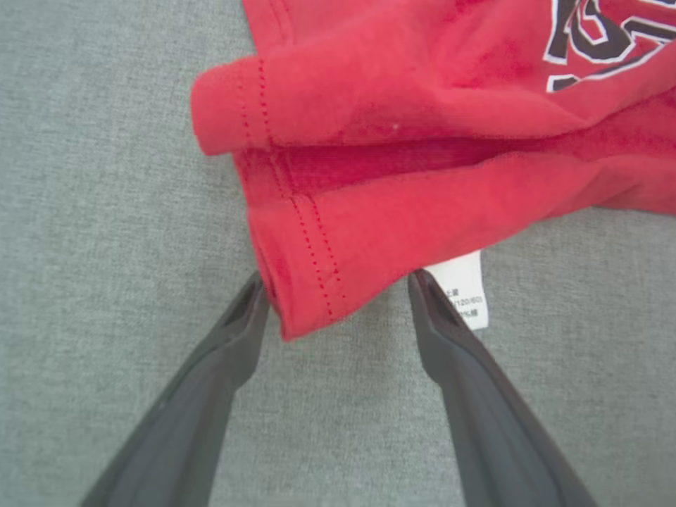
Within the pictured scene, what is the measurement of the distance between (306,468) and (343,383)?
0.095 feet

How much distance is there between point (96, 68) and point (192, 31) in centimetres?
3.8

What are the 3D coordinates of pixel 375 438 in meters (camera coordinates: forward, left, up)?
(0.114, -0.012, -0.061)

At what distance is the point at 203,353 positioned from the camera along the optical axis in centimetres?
7.4

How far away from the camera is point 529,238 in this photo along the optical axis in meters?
0.132

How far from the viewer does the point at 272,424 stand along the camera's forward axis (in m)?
0.109

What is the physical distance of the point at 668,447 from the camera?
0.426ft

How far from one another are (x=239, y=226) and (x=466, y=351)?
0.079m

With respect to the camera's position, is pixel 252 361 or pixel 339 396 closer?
pixel 252 361

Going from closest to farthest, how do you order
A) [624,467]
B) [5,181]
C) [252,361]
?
[252,361] < [5,181] < [624,467]

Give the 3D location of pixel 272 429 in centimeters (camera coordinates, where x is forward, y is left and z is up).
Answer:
(10.9, 2.1, -5.6)

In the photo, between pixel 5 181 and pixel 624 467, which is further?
pixel 624 467

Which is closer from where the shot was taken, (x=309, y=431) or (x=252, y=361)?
(x=252, y=361)

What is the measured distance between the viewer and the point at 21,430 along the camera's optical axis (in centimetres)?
9.8

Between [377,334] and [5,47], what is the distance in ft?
0.555

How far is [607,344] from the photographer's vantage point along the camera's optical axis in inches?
5.14

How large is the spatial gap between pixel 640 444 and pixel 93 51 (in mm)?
253

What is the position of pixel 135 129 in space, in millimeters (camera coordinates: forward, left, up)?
(116, 70, 43)

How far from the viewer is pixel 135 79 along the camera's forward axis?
120 mm

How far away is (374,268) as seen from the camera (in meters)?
0.099

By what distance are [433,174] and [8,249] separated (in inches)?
5.45

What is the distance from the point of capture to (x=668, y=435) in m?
0.130

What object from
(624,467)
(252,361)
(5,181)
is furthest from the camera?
(624,467)
